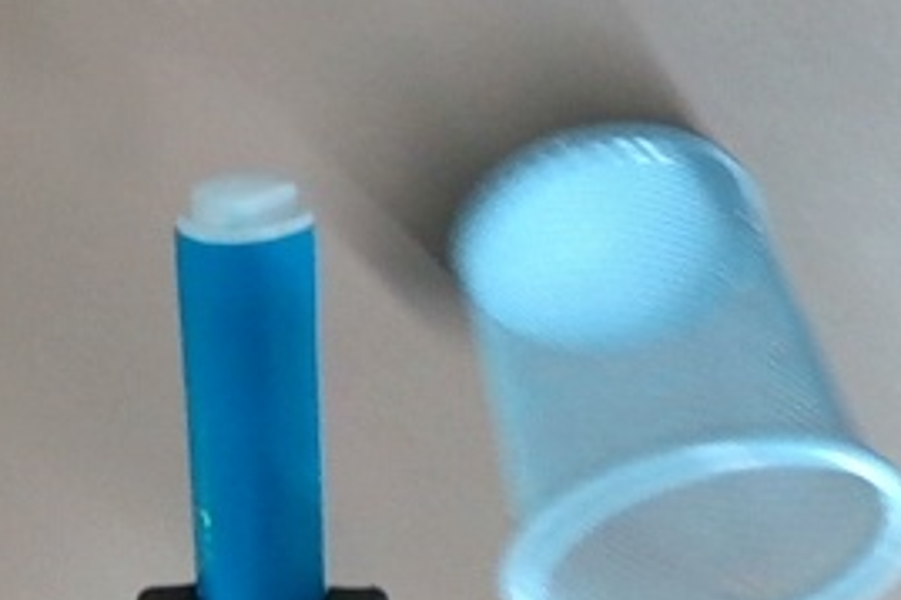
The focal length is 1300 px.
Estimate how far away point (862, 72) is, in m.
0.312
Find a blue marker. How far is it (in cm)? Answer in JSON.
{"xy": [262, 514], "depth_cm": 13.7}
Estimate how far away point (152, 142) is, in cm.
31.3
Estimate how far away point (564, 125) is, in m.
0.318
